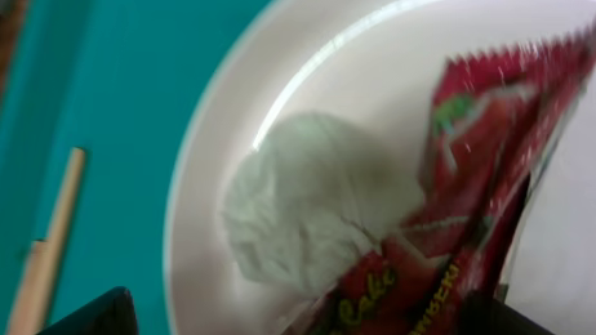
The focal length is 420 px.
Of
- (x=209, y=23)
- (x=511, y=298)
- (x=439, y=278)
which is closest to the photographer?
(x=439, y=278)

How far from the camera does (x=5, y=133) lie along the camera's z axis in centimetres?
15.8

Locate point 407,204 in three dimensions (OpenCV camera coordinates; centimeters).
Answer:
(3.0, 1.0, 11.7)

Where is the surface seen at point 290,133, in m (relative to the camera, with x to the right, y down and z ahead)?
(-0.002, -0.011, 0.130)

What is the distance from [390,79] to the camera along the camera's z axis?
124 mm

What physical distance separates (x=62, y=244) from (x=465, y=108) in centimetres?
15.0

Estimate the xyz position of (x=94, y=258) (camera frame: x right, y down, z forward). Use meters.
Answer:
(-0.076, 0.034, 0.156)

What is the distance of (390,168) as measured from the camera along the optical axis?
124 mm

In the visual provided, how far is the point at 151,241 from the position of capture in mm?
151

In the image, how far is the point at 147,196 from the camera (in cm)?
15.3

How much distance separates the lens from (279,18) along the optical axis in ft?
0.40

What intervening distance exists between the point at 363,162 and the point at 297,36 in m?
0.04

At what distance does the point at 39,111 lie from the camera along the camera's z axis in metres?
0.16

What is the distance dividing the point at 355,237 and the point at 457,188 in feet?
0.12

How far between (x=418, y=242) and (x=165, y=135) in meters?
0.10

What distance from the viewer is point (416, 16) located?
119mm

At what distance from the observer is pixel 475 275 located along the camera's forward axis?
93mm

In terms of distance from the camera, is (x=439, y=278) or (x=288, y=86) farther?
(x=288, y=86)

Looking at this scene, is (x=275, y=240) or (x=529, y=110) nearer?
(x=529, y=110)

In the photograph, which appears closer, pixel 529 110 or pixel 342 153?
pixel 529 110

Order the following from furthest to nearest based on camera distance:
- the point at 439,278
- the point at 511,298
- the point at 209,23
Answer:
1. the point at 209,23
2. the point at 511,298
3. the point at 439,278

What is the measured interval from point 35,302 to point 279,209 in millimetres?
103

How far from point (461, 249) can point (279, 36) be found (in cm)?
7.7
